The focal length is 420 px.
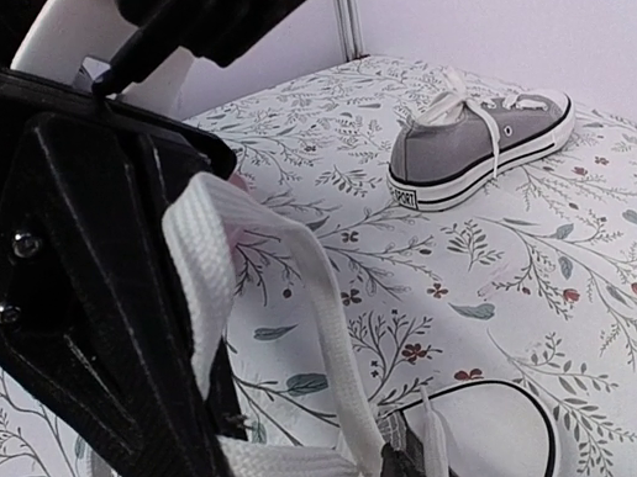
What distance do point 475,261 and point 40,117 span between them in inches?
10.23

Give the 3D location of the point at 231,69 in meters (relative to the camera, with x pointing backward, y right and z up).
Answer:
(-0.689, -0.149, 0.298)

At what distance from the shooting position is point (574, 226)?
0.919 ft

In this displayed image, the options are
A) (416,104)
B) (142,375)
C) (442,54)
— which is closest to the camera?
(142,375)

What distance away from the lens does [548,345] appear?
0.674 feet

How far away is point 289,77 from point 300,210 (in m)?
0.500

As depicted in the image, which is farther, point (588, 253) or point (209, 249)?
point (588, 253)

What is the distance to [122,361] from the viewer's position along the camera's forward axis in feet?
0.200

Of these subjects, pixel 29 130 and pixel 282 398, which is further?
pixel 282 398

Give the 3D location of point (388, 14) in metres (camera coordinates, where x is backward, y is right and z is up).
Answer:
(-0.681, 0.130, 0.405)

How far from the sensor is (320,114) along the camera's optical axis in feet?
1.731

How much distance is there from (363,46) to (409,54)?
12.4 centimetres

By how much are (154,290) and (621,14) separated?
555 millimetres

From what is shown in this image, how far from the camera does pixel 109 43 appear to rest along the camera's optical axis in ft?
0.300

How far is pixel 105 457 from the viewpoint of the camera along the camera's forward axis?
0.066 m

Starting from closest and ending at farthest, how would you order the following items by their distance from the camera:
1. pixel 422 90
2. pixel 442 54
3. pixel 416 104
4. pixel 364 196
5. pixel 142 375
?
pixel 142 375 < pixel 364 196 < pixel 416 104 < pixel 422 90 < pixel 442 54

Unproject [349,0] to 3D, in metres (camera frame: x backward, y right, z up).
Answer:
(-0.730, 0.067, 0.463)

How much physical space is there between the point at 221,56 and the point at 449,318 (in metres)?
0.196

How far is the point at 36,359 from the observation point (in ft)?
0.248

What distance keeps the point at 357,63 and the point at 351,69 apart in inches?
1.53

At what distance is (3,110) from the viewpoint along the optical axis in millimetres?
65

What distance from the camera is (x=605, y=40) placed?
0.394m

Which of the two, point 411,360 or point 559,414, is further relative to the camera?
point 411,360
